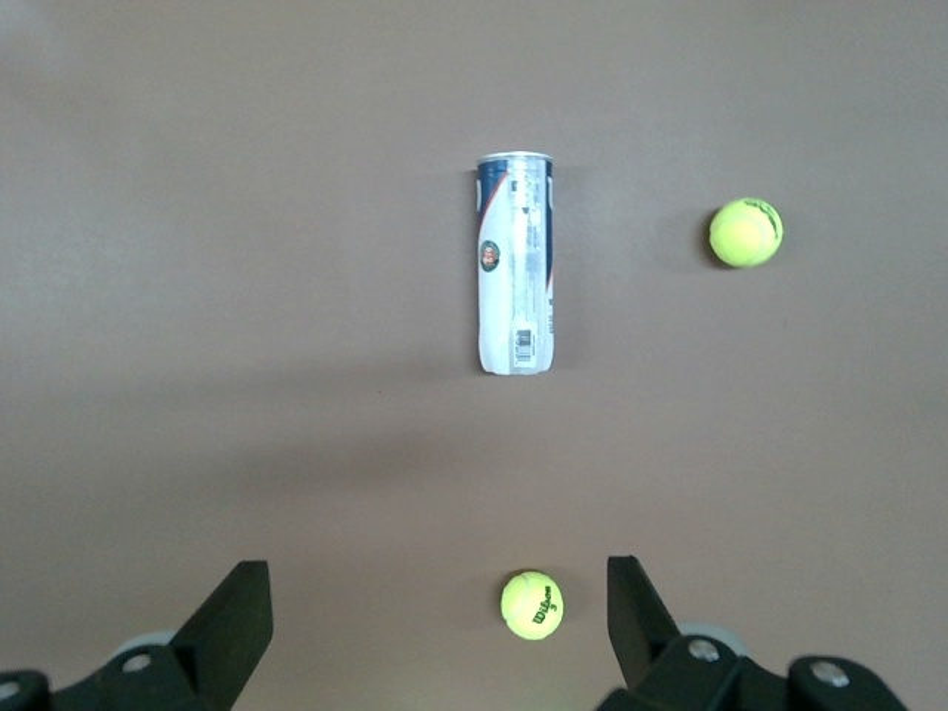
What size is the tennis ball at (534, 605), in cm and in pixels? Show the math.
Real size ≈ 6.6 cm
Edges: (501, 605), (562, 605)
Size in the image = 562 − 501 = 61 px
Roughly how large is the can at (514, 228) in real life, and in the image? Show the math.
Real size ≈ 21.0 cm
Edges: (514, 151), (516, 373)
Size in the image = √((516 − 514)² + (373 − 151)²) = 222 px
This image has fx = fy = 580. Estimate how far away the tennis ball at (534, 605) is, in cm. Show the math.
Depth = focal length × real size / size in the image = 580 × 6.6 / 61 = 62.8 cm
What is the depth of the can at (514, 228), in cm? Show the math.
Depth = focal length × real size / size in the image = 580 × 21.0 / 222 = 54.9 cm
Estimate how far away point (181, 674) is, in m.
0.104
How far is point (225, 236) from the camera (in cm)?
60.6
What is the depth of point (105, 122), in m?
0.588
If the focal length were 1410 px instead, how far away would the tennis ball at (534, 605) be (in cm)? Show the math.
Depth = focal length × real size / size in the image = 1410 × 6.6 / 61 = 152.6 cm
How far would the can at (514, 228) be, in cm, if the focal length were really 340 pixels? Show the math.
Depth = focal length × real size / size in the image = 340 × 21.0 / 222 = 32.2 cm
